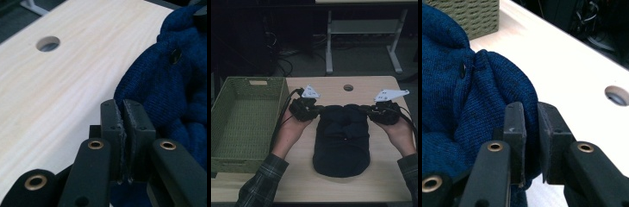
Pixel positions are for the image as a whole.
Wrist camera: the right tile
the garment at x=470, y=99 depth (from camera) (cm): 11.1
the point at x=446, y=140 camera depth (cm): 12.5
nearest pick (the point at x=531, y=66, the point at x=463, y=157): point at x=463, y=157
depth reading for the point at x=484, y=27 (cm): 38.6
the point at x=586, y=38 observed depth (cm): 174.6
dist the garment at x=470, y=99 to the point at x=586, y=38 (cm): 183.2
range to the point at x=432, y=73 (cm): 12.0
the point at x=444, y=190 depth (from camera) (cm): 5.2
